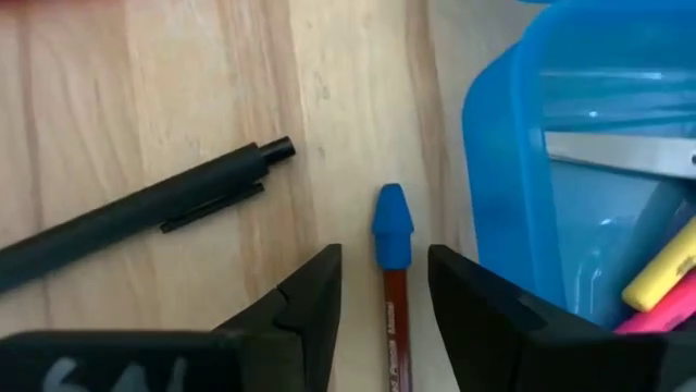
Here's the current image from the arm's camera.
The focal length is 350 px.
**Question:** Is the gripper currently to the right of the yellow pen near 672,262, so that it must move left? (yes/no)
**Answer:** No.

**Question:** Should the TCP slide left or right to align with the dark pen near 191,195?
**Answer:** left

